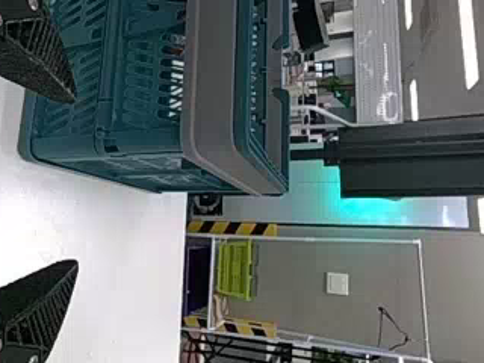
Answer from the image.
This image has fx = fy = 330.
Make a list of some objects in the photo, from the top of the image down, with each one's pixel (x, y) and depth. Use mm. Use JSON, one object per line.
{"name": "teal plastic basket", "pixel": [126, 58], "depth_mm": 329}
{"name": "yellow-green plastic crate", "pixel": [236, 260], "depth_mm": 1914}

